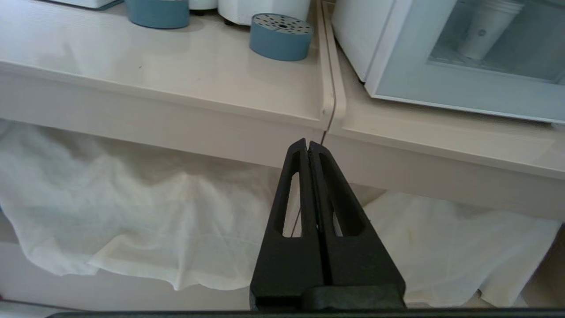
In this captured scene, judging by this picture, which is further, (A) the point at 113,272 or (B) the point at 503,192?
(A) the point at 113,272

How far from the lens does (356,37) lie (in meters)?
0.525

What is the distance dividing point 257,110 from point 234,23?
0.356 m

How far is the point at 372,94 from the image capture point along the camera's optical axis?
45.0cm

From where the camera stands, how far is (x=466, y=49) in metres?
0.561

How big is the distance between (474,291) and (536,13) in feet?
2.158

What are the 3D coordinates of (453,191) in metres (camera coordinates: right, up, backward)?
(0.273, -0.047, -0.459)

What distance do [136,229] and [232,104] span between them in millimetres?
495

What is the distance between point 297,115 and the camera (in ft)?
1.292

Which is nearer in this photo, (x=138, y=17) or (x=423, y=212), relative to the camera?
(x=138, y=17)

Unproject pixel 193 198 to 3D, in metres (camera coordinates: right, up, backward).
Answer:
(-0.205, -0.086, -0.660)

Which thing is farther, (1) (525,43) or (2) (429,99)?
(1) (525,43)

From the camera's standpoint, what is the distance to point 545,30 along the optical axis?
52.1cm

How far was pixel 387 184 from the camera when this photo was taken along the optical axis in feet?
1.514

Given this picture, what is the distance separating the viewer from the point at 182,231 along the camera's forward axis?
26.70 inches

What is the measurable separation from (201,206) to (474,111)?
57.6 centimetres

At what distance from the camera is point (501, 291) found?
0.747 meters

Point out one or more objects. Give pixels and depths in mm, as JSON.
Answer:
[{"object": "beige counter", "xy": [176, 75], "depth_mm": 421}]
